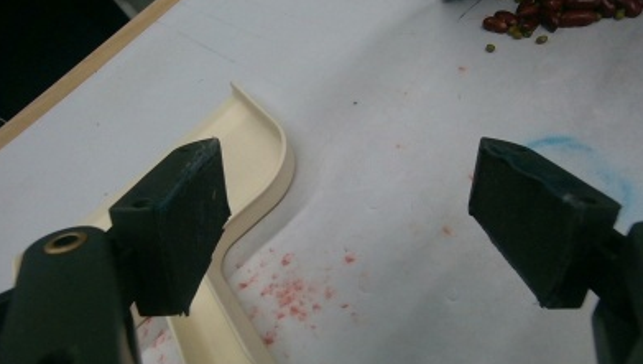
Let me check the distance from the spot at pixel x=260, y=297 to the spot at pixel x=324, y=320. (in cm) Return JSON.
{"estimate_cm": 3.5}
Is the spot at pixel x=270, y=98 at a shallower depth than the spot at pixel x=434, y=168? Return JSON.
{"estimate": false}
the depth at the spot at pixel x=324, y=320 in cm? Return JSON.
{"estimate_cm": 15.4}
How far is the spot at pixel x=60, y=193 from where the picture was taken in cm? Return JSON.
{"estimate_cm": 26.9}
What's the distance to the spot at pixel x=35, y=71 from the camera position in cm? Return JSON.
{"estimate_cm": 144.9}
